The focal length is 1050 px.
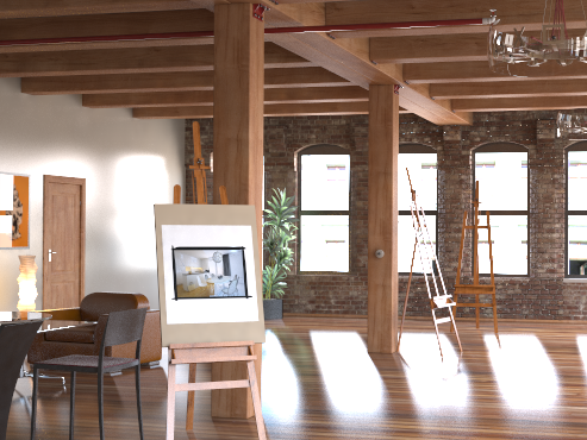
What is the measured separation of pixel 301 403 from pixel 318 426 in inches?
39.4

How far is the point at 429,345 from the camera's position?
505 inches

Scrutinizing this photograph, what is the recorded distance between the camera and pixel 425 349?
12441 millimetres

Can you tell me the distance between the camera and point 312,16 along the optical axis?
8.88 m

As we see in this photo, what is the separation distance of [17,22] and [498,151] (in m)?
8.68

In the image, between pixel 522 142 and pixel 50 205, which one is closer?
pixel 50 205

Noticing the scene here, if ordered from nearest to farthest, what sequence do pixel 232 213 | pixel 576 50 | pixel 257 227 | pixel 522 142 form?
1. pixel 576 50
2. pixel 232 213
3. pixel 257 227
4. pixel 522 142

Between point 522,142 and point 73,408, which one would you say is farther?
point 522,142

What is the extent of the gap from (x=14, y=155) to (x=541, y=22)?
9.35 meters

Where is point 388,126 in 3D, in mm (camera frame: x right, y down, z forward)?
(1092, -1071, 12028)

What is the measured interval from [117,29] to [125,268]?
685cm

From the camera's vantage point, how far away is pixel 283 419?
25.6 ft

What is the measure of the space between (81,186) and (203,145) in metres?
3.44

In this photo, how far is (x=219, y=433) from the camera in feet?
23.9

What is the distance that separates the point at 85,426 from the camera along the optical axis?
761 cm

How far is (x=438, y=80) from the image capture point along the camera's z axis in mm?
11921

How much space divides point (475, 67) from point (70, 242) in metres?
6.27

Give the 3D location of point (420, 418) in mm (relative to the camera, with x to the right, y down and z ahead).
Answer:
(949, 1476, 7805)

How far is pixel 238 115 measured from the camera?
788 cm

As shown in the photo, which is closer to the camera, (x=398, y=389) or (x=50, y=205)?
(x=398, y=389)

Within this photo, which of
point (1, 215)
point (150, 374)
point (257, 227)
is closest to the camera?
point (257, 227)

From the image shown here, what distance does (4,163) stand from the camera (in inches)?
523

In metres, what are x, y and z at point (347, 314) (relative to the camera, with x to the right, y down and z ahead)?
(0.88, 1.54, 17.21)
